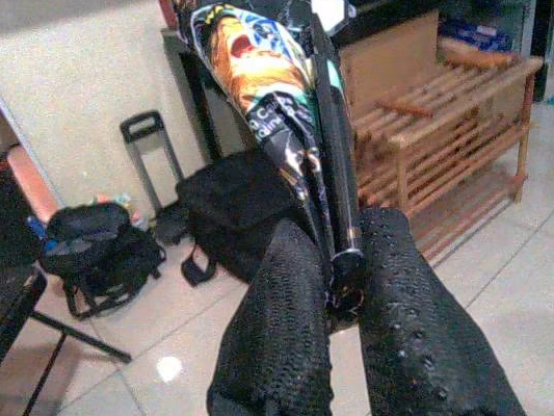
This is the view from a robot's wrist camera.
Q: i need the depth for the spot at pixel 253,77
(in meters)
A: 0.118 m
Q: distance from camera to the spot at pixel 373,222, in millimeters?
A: 98 mm
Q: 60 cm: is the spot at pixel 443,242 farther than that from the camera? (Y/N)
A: Y
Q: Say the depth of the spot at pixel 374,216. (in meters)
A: 0.101 m
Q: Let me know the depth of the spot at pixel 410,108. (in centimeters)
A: 94.0 cm
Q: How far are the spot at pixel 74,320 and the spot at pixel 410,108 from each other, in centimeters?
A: 107.4 cm
